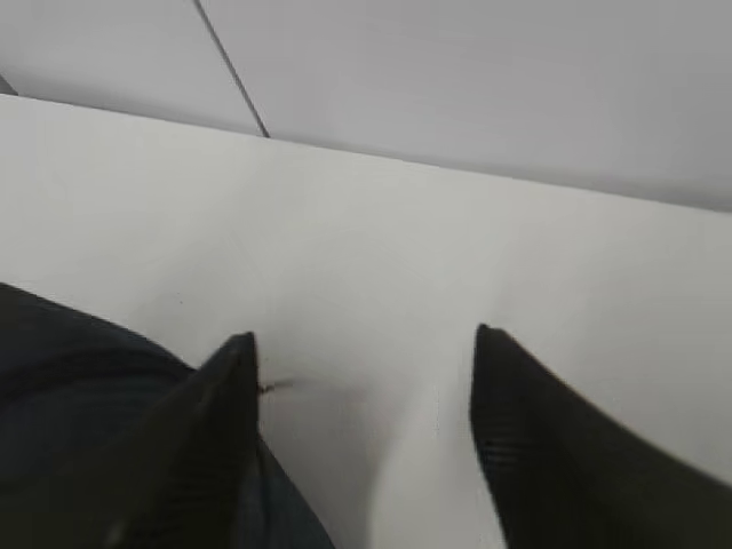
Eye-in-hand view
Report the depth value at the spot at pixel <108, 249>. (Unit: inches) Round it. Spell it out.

Seventeen inches.

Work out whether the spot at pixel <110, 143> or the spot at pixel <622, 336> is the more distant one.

The spot at pixel <110, 143>.

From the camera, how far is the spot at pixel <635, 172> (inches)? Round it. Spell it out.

Thirteen inches.

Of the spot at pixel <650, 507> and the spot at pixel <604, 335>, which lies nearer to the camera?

The spot at pixel <650, 507>.

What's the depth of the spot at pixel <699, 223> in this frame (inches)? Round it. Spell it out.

Twelve inches.

